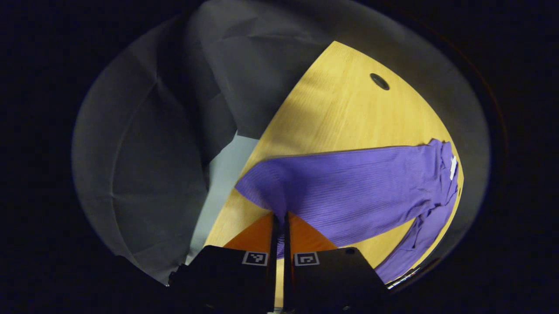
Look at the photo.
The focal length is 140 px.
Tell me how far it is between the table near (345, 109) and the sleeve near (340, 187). ~126 millimetres
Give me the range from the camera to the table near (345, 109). ~174 millimetres
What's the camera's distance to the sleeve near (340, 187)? ~153 millimetres
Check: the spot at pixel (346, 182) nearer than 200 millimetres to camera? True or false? true
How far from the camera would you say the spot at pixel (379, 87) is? ~193 millimetres
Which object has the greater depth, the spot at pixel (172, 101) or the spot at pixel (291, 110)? the spot at pixel (172, 101)
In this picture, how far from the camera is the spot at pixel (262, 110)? ~631 millimetres
